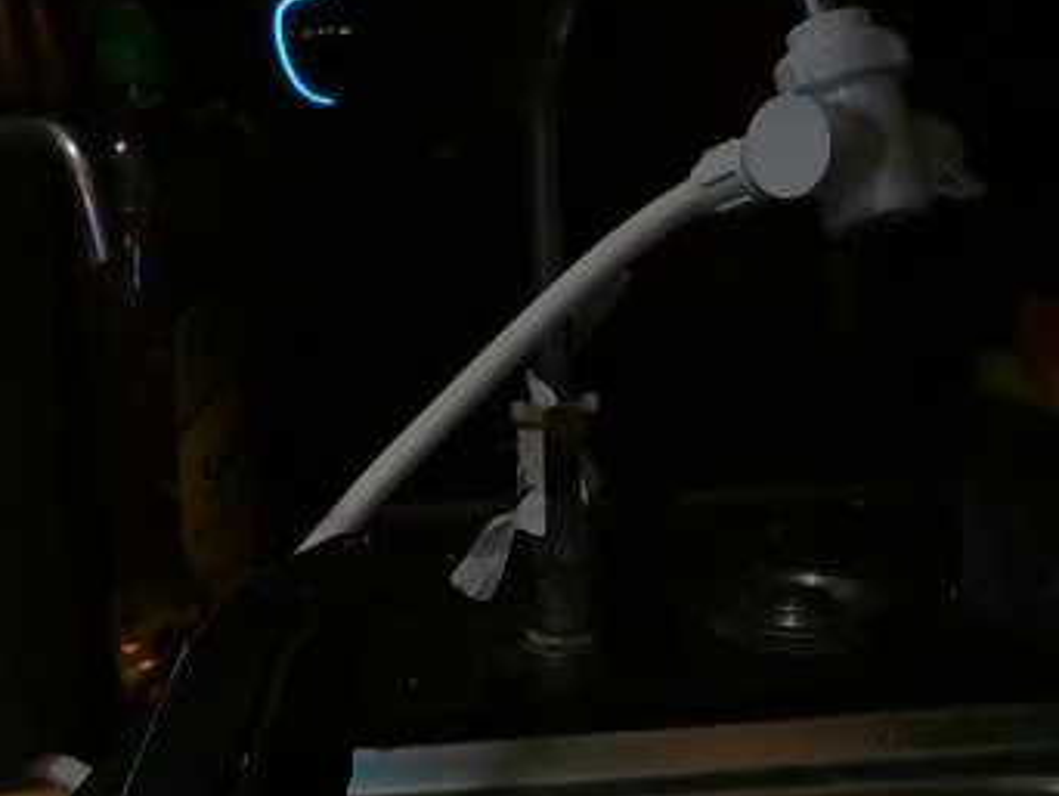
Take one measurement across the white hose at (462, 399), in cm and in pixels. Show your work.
True span ≈ 17.1 cm
Edges: (301, 544), (702, 184)
Span in pixels = √((702 - 301)² + (544 - 184)²) = 539 px
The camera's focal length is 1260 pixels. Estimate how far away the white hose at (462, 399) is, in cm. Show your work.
Depth = focal length · true span / span in pixels = 1260 · 17.1 / 539 = 40.0 cm
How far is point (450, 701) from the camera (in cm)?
51.1
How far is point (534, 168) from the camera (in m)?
0.49
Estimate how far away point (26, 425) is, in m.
0.44
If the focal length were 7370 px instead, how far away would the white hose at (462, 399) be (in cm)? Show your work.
Depth = focal length · true span / span in pixels = 7370 · 17.1 / 539 = 233.8 cm
